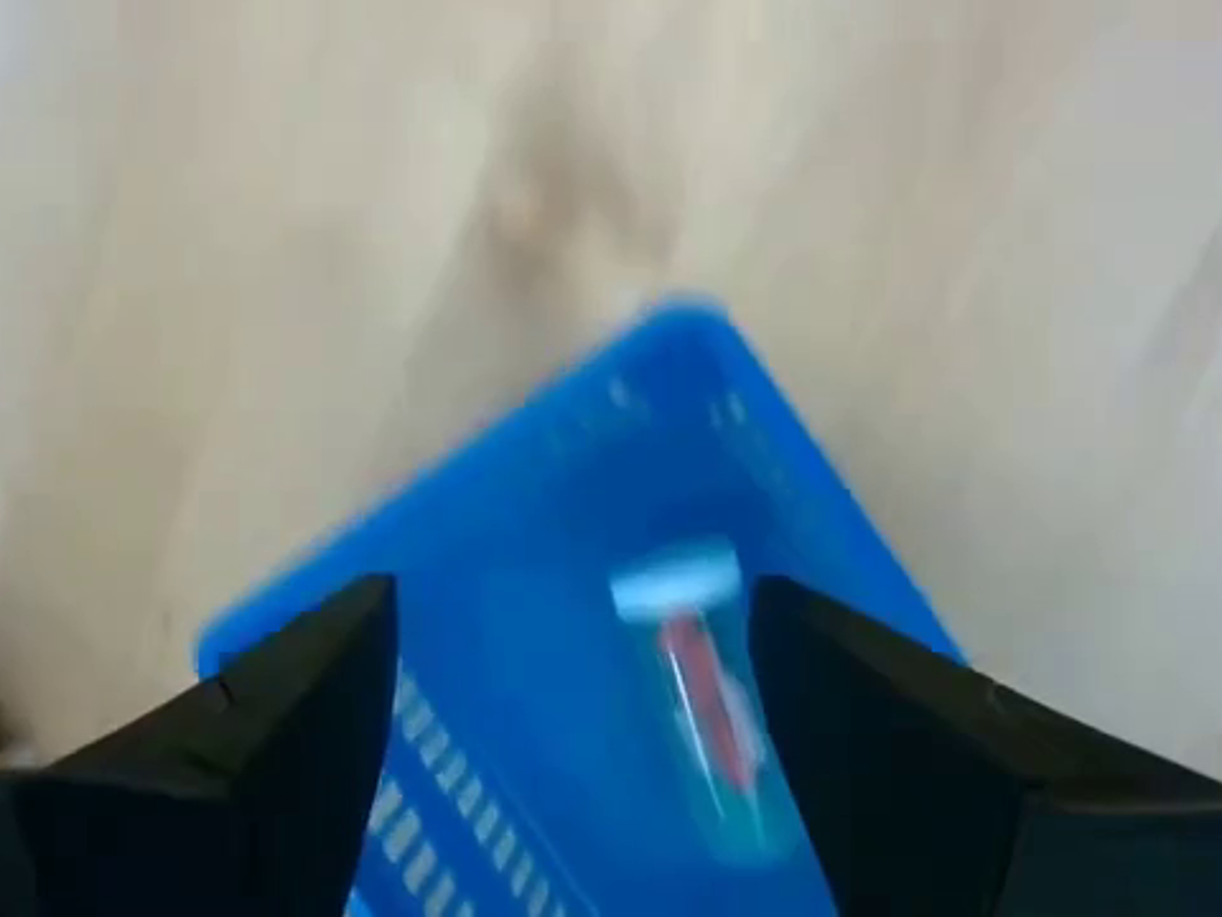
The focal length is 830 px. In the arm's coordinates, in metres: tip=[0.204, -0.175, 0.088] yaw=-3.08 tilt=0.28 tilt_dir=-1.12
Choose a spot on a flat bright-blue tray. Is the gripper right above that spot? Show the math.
Flat bright-blue tray: pixel (663, 536)
Going straight down, the gripper lands at: (576, 512)
Error right in the image ≈ 0.022 m
Error up in the image ≈ -0.006 m
Image right, in the arm's axes = (cos(yaw), sin(yaw)) = (cos(-3.08), sin(-3.08)) = (-0.998, -0.062)
Image up, in the arm's axes = (-sin(yaw), cos(yaw)) = (0.062, -0.998)
Move = error right × image right + error up × image up = 0.022 × (-0.998, -0.062) + (-0.006) × (0.062, -0.998) = (-0.022, 0.005) m
Target = tip + move = (0.204, -0.175) + (-0.022, 0.005) = (0.182, -0.170) m
Length of the move = √((-0.022)² + 0.005²) = 0.023 m
Lined up (within 0.02 m)? 0.023 ≥ 0.02, so no
